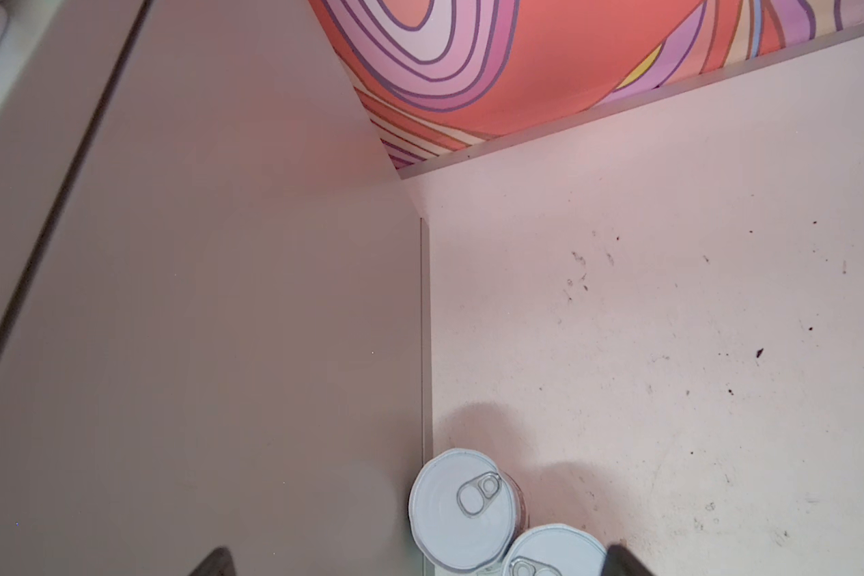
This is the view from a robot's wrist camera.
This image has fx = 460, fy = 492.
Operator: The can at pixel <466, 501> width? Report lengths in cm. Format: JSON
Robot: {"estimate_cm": 7.5}
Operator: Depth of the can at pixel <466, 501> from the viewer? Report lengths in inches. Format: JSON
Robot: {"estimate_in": 12.4}
